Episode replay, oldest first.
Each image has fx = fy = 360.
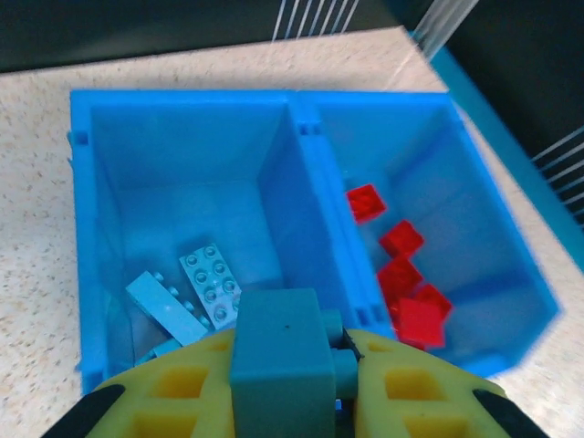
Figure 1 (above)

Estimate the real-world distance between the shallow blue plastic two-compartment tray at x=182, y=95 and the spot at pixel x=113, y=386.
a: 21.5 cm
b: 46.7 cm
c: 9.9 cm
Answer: a
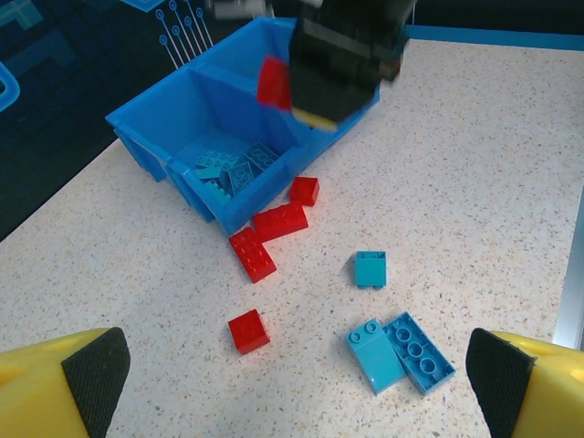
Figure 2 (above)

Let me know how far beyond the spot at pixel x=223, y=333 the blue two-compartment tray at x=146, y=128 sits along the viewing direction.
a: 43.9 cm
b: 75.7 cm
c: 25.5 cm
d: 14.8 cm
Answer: d
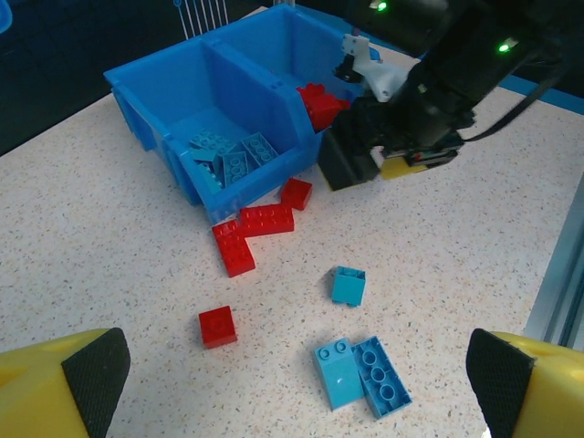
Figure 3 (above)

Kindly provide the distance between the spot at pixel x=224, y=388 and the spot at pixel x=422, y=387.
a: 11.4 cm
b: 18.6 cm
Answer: b
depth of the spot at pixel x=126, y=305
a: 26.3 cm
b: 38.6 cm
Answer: b
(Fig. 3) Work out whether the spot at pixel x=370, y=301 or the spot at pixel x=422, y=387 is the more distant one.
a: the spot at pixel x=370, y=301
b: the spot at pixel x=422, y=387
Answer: a
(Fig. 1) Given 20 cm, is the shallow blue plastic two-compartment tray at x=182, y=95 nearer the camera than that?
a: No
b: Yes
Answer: a
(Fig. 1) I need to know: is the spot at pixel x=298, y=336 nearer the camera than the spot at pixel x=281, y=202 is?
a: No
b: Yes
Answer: b
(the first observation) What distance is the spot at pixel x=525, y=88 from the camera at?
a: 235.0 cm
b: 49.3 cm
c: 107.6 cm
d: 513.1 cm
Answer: b
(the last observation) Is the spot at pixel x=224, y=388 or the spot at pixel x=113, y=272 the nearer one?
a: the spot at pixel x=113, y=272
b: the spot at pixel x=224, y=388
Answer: b
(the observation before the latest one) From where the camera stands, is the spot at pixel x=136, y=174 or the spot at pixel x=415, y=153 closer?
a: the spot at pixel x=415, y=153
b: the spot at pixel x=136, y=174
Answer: a
